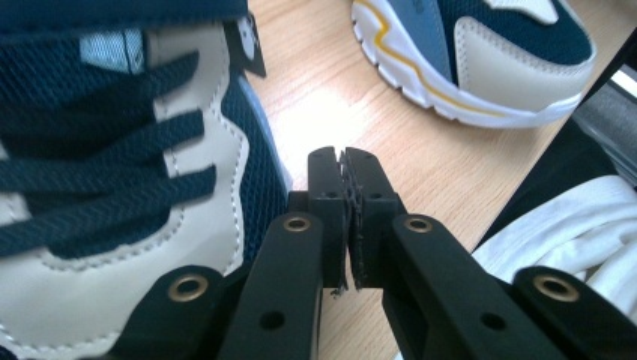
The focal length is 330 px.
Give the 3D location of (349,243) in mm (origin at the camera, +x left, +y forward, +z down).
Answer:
(-9, 91, 18)

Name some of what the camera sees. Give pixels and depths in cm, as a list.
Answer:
- white sleeve (571, 231): 24.1 cm

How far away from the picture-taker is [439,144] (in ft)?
0.565

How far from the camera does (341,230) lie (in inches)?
3.39

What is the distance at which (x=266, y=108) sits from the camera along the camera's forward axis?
0.518 feet

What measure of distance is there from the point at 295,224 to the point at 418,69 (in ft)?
0.400

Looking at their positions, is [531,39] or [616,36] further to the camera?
[616,36]

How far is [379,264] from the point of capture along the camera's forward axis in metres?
0.086

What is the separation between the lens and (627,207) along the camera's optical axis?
270 mm

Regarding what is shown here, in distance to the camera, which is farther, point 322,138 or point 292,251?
point 322,138

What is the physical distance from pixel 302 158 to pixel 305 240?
0.083m

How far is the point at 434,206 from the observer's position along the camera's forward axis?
0.156 m

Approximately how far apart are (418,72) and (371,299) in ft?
0.368

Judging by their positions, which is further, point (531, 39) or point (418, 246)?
point (531, 39)

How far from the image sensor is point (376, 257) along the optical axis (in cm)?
8.6

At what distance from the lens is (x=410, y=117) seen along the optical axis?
0.175 m

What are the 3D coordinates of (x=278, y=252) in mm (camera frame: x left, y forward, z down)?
(8, 68, 15)

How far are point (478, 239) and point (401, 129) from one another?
6.6cm
